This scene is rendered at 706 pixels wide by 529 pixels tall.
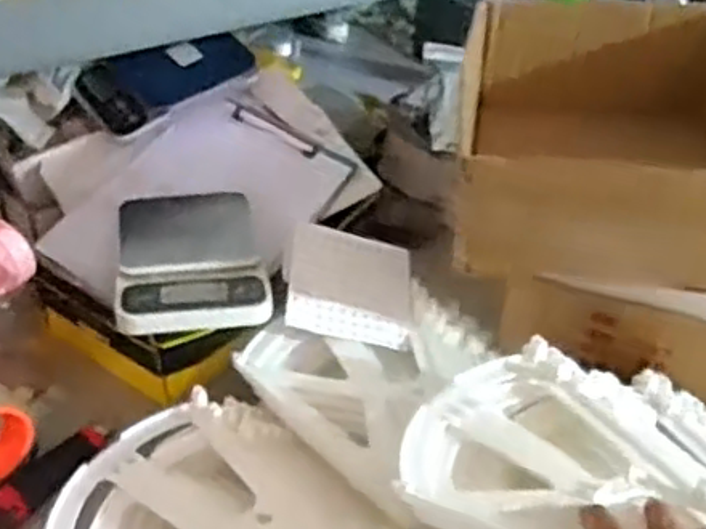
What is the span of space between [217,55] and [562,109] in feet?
1.323

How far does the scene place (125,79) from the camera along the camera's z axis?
1.061m

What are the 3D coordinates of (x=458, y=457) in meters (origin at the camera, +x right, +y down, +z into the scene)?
(0.078, 0.144, 0.667)

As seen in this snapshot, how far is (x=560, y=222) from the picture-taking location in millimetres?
748

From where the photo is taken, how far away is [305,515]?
2.327 feet

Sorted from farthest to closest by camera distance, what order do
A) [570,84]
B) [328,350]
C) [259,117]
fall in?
[259,117] > [570,84] > [328,350]

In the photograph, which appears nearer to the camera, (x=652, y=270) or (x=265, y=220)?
(x=652, y=270)

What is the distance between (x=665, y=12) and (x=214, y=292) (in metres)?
0.520

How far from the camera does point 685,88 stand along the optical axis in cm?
94.9

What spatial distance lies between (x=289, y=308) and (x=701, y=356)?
39.6cm

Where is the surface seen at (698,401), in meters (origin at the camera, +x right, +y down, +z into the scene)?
(0.324, 0.129, 0.852)

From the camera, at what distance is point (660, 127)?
98.1 centimetres

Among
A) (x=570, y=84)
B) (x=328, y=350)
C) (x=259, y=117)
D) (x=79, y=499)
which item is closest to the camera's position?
(x=79, y=499)

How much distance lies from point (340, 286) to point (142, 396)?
23.2 cm

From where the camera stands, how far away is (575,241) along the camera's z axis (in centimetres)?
75.5

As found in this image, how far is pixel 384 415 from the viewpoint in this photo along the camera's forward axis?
30.54 inches

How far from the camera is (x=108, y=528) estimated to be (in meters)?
0.690

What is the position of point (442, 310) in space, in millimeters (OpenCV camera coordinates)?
(91, 48, 929)

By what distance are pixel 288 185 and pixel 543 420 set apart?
42.7 centimetres

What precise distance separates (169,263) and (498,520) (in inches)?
17.38

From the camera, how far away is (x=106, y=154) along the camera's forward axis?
3.317 feet

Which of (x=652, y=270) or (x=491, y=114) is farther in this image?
(x=491, y=114)

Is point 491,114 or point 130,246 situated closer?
point 130,246
